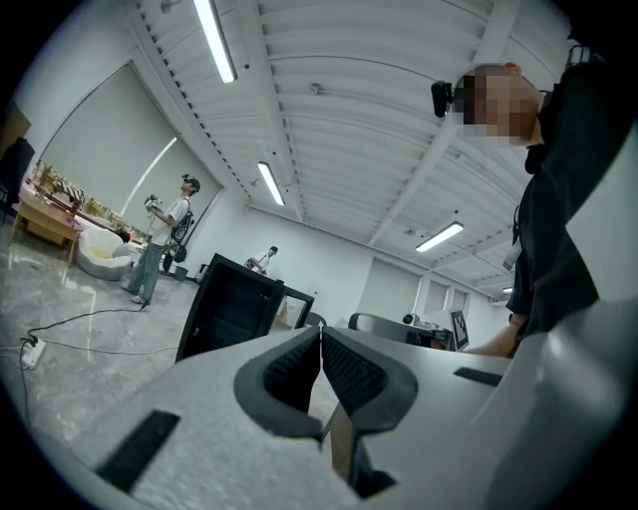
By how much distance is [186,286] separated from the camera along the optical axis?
2.697 meters

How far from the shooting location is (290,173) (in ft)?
8.002

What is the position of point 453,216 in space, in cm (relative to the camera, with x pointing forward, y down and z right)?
(190.1, -59.6, 214.2)

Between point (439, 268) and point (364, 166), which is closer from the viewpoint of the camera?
point (364, 166)

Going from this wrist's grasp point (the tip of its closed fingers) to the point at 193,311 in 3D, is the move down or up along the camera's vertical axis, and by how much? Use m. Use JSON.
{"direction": "down", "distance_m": 0.222}

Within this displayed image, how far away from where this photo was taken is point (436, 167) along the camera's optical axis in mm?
1393

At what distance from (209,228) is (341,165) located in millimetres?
3439

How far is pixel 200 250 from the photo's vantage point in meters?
3.274

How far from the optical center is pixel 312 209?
3567mm

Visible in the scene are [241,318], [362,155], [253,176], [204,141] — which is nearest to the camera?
[241,318]

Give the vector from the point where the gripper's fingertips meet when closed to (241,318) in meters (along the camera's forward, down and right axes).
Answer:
(0.704, 0.335, -0.470)

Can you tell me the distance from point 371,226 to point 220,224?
385.9 centimetres

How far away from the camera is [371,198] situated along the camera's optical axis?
2443 mm

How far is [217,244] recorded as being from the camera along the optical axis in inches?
148.64

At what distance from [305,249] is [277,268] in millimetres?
853

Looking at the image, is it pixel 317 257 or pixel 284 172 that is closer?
pixel 284 172

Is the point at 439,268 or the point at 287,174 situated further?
the point at 439,268

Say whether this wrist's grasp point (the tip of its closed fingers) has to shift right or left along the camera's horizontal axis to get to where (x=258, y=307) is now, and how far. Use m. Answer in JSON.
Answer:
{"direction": "left", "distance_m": 0.363}

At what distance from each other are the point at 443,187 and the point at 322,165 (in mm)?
1774

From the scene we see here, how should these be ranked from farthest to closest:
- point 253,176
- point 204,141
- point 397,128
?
1. point 253,176
2. point 204,141
3. point 397,128

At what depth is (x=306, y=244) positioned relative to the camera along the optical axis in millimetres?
3884

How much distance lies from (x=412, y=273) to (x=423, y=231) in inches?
65.17

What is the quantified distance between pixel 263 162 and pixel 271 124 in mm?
660

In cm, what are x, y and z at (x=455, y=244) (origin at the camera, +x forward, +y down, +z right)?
(243.8, -19.1, 275.7)

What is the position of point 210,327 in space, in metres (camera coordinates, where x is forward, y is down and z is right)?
(0.746, 0.444, -0.650)

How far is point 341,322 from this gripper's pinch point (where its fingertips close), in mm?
3524

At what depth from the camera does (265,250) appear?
12.656 ft
